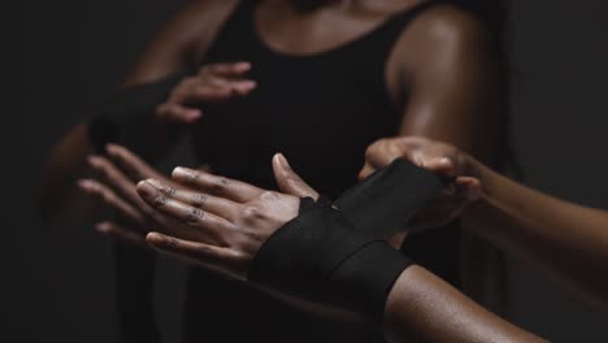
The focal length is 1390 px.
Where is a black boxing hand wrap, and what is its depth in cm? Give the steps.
Pixel: (329, 261)
Opposite edges: (264, 243), (395, 279)
Span in the image = sqrt((395 - 264)^2 + (279 - 243)^2) = 136 px
Real span: about 12.5 cm
Depth = focal length * real span / span in the image = 1390 * 12.5 / 136 = 127.8 cm
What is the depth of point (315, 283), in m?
1.283
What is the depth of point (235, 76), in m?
1.752
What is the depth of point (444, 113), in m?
1.652
